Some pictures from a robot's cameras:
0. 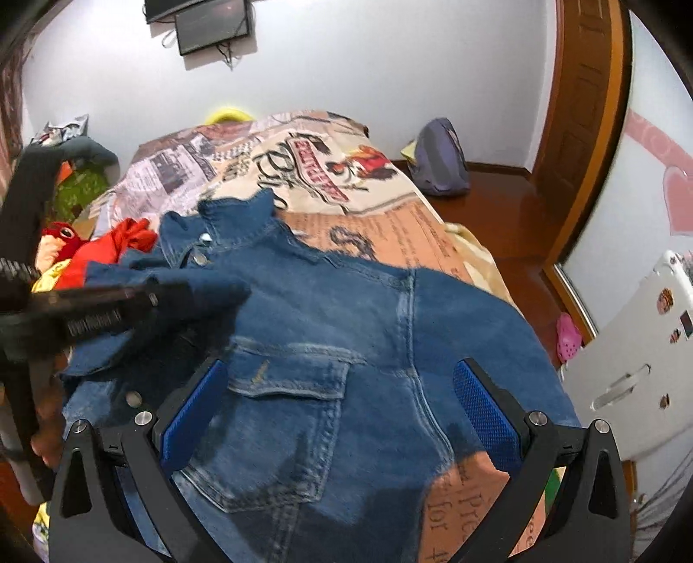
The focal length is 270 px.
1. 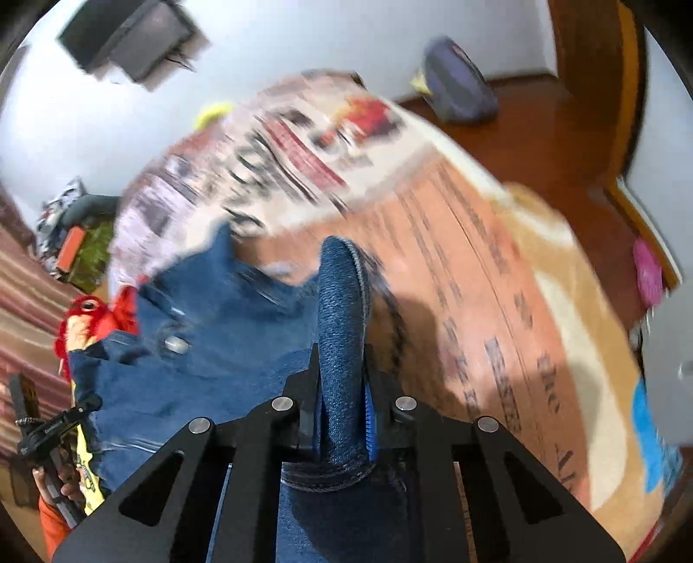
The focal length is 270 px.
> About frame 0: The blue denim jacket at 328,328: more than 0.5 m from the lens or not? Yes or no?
No
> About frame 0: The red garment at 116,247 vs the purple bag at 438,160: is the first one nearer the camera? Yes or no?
Yes
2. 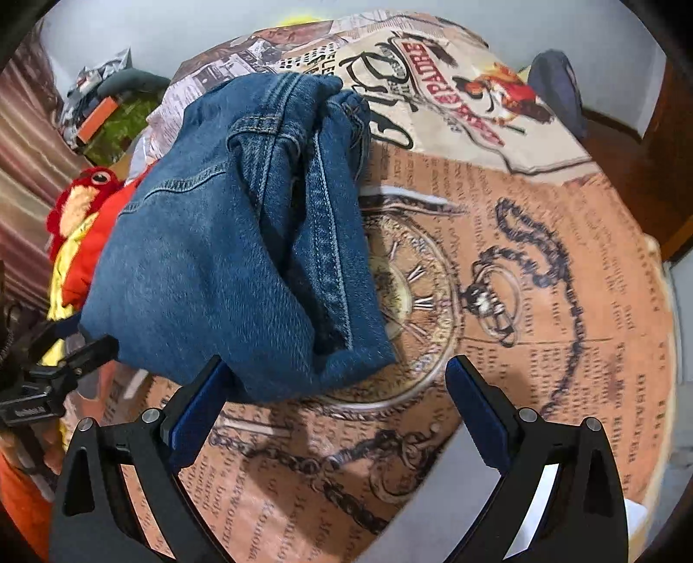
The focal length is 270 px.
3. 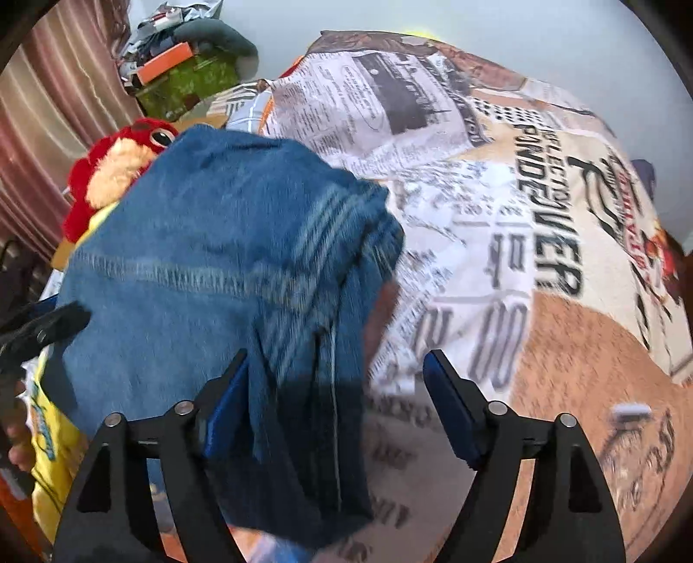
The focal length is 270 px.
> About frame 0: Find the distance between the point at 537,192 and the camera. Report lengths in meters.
About 1.473 m from the camera.
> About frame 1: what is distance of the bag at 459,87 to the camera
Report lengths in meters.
Around 0.878 m.
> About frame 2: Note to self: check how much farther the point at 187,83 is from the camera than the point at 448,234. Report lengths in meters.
That's about 0.205 m.
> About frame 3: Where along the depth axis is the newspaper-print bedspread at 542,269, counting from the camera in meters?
Approximately 0.134 m.
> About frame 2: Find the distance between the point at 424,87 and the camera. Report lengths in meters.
That's 0.278 m.
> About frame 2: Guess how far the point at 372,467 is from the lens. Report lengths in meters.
0.114 m or so.
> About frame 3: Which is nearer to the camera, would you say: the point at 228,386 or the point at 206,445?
The point at 206,445 is closest.
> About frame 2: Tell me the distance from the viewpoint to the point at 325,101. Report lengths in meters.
0.144 m, roughly.
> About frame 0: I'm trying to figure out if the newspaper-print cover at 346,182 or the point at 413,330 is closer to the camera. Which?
The point at 413,330, by the look of it.
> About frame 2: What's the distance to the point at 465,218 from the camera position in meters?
Roughly 0.178 m.
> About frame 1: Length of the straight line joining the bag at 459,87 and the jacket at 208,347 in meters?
Estimated: 1.360 m.
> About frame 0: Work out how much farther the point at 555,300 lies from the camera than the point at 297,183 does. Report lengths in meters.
The point at 555,300 is farther by 0.391 m.
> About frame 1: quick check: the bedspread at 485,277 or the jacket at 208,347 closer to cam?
It looks like the bedspread is nearer.
